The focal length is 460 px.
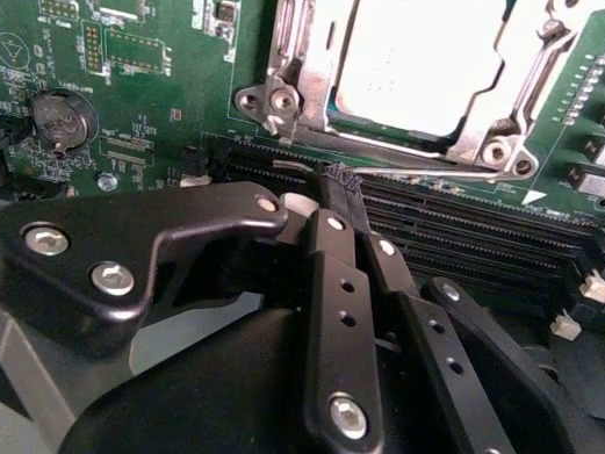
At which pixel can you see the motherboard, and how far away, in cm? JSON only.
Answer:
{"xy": [159, 13], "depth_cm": 14.2}

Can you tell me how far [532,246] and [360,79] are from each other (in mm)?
90

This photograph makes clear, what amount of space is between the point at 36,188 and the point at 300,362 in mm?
158

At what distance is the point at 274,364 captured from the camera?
7.7cm

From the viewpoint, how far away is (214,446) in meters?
0.06

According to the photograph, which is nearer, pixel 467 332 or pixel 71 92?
pixel 467 332

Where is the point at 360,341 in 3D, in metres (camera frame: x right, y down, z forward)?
(0.010, 0.020, 0.079)

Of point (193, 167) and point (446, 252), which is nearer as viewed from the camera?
point (193, 167)

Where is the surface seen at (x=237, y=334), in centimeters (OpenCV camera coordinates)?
(-1.1, 1.9, 8.0)

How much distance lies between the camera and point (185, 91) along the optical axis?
6.12 inches

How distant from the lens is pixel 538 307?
0.18 metres

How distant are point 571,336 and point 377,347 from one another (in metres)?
0.11

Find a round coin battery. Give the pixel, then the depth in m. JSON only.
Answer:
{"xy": [66, 120], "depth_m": 0.161}

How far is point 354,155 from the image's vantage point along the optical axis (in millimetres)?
158

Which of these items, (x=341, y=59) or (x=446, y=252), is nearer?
(x=341, y=59)

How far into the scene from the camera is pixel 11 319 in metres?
0.07

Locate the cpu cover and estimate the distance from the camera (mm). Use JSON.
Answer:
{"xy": [303, 24], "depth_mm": 132}

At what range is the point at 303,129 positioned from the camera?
0.503 ft

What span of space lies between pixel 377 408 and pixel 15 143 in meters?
0.16

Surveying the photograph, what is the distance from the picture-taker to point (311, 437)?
0.06 meters
